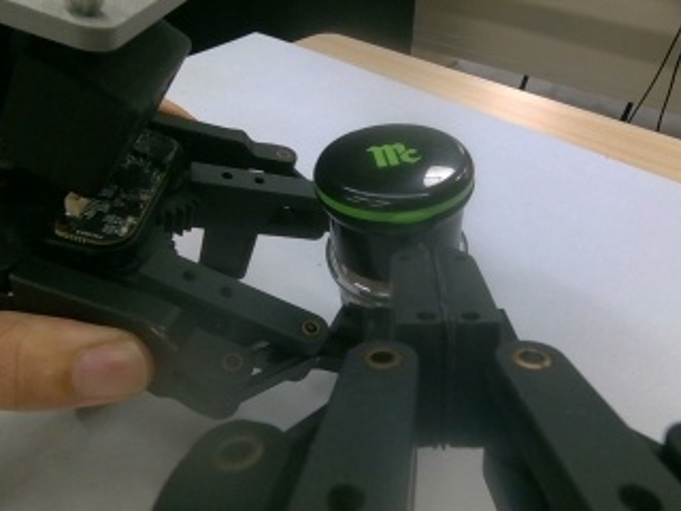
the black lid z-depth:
11 cm
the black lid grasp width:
4 cm
